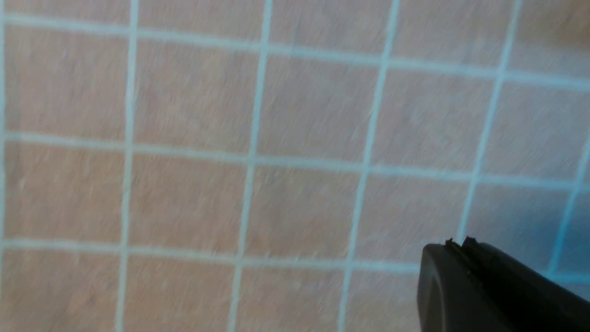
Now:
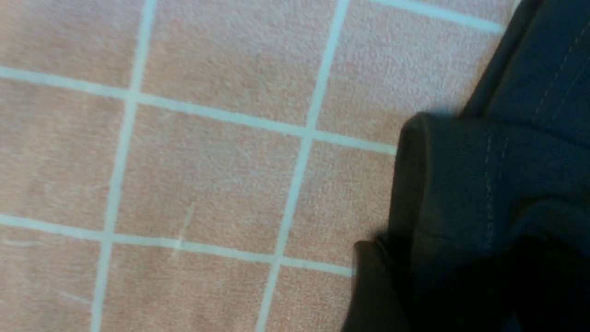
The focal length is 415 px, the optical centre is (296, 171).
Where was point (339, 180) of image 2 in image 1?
out of view
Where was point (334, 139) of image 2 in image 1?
out of view
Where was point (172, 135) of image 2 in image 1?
out of view
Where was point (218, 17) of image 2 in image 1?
out of view
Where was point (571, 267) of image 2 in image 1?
on the gripper
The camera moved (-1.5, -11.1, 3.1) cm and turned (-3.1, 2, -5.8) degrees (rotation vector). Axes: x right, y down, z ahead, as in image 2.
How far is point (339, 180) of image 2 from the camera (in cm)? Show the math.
Same point in image 1: out of view, so can't triangulate
Estimated depth ≈ 12.2 cm
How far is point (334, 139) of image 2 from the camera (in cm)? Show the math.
Same point in image 1: out of view, so can't triangulate
Estimated depth ≈ 11.9 cm
